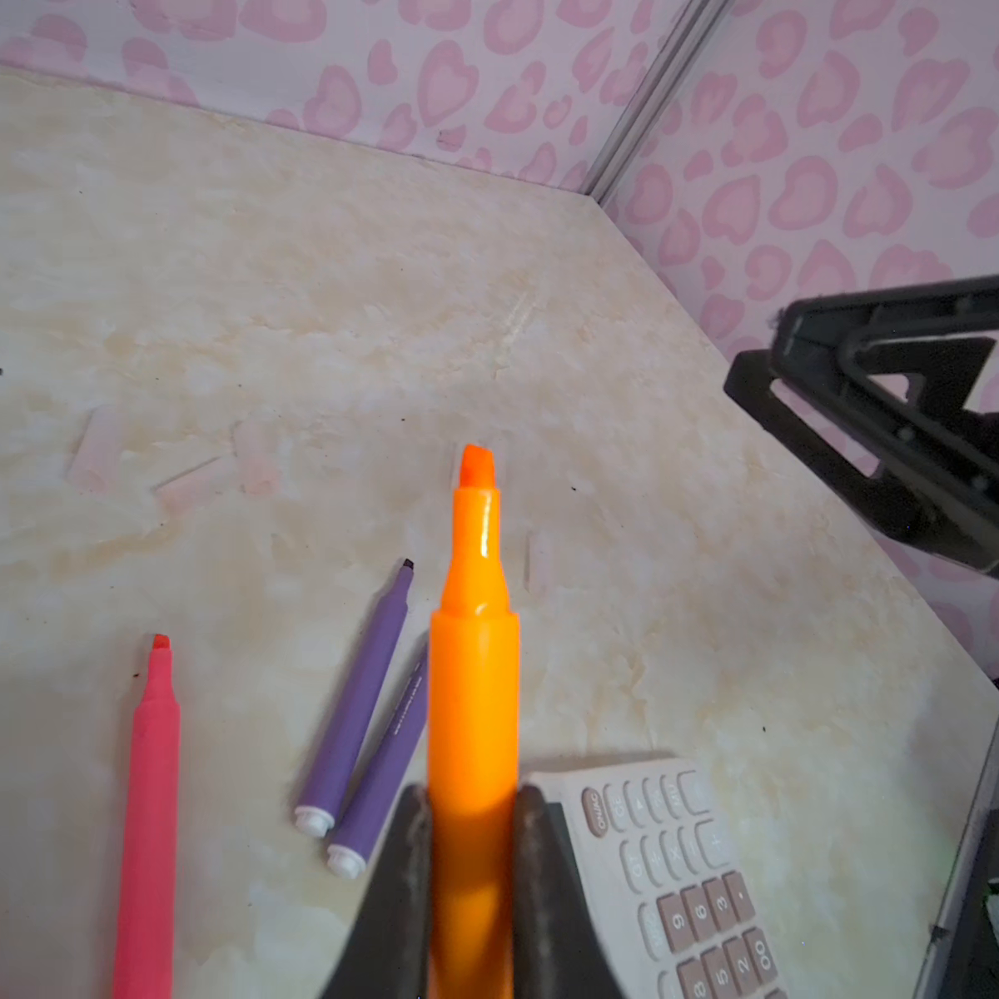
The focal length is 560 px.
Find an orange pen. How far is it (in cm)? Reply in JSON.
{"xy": [474, 639], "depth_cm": 8.7}
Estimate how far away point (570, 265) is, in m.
0.61
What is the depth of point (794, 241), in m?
0.65
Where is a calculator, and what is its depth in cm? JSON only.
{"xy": [674, 917], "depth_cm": 23.7}
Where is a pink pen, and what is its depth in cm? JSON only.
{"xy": [158, 834], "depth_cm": 18.2}
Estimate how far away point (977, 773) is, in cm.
44.4
